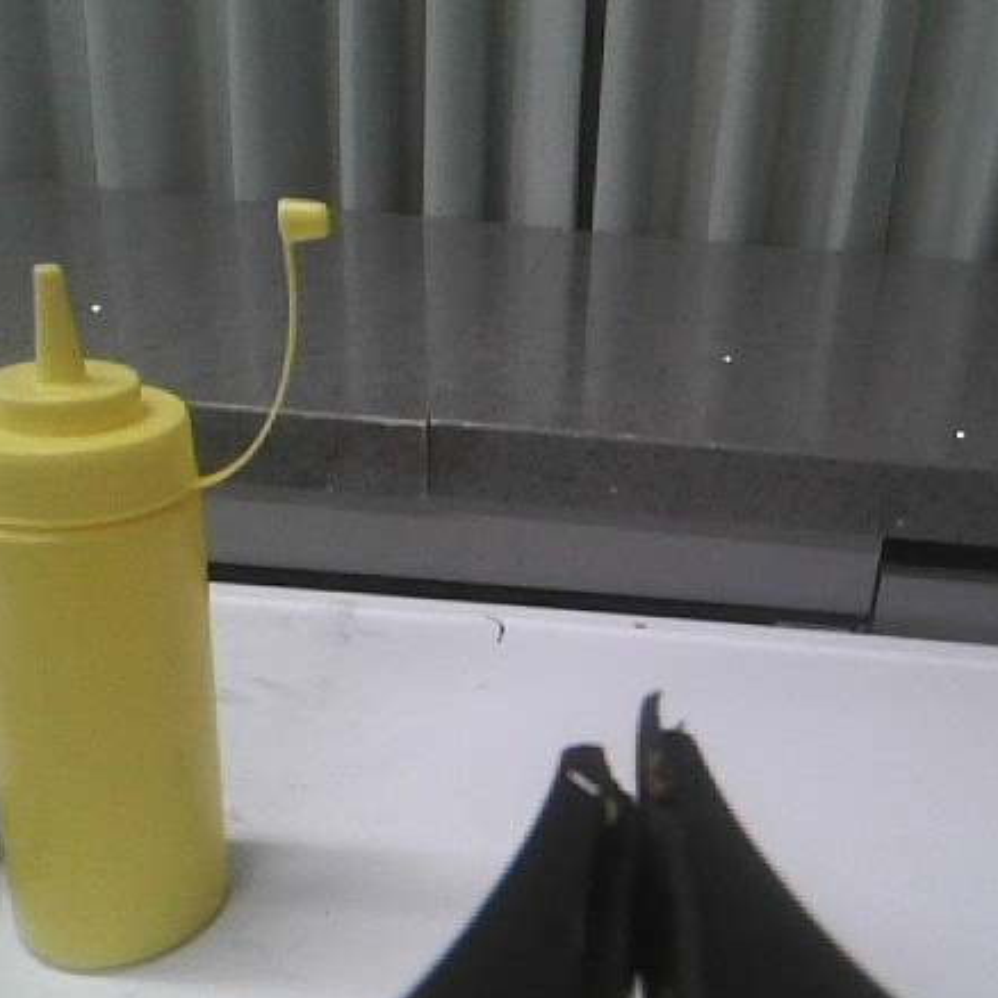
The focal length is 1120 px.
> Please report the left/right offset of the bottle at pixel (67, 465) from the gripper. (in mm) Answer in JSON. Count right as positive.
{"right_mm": -139}
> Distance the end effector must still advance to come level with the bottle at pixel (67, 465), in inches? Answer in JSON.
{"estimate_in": 6.6}
